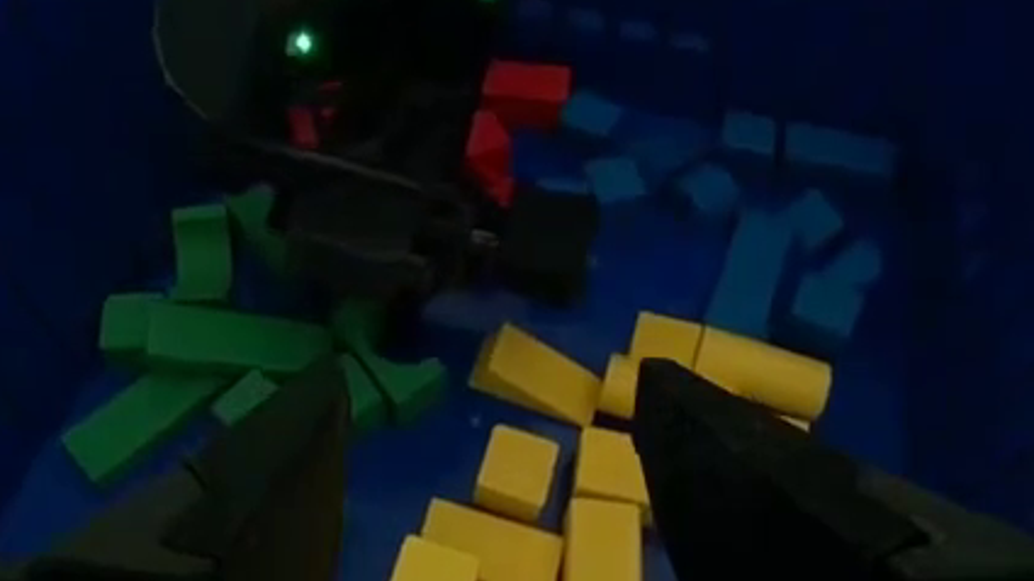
| the green block at (154, 407) or the small red plastic brick at (526, 88) nearer camera | green block |
| true width of the green block at (154, 407) (meters) | 0.031 |
| the green block at (154, 407) major axis length (meters) | 0.067 |
